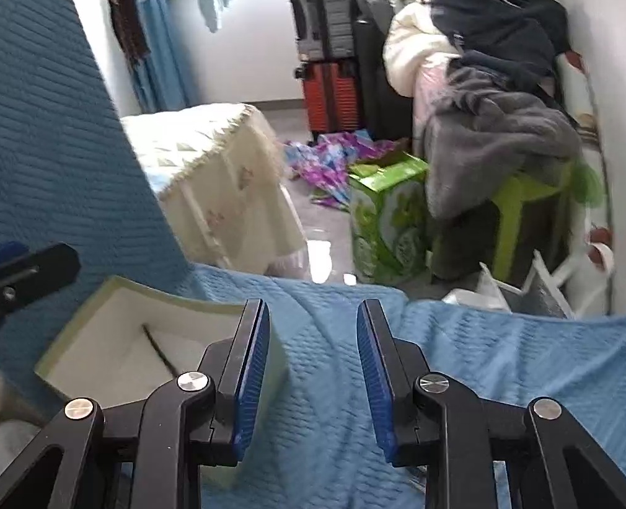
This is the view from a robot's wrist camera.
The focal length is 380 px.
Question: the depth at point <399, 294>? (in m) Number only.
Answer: 0.50

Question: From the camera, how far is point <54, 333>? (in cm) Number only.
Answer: 38

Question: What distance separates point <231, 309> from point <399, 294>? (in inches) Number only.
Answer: 9

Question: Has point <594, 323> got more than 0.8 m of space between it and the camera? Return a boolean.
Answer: false

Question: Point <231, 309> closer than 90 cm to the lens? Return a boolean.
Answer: true

